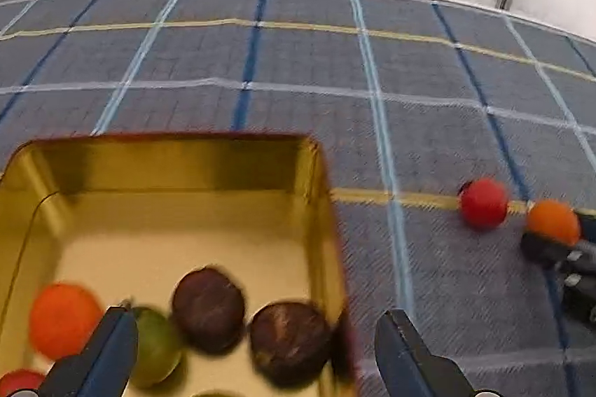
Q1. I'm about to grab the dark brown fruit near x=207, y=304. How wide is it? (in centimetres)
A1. Close to 3.9 cm.

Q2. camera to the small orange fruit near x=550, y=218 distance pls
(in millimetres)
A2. It's roughly 219 mm from the lens.

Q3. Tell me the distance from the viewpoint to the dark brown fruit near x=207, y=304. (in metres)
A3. About 0.190 m from the camera.

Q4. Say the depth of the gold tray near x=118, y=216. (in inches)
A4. It's roughly 10.0 in from the lens.

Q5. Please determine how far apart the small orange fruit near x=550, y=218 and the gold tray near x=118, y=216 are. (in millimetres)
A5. Approximately 267 mm.

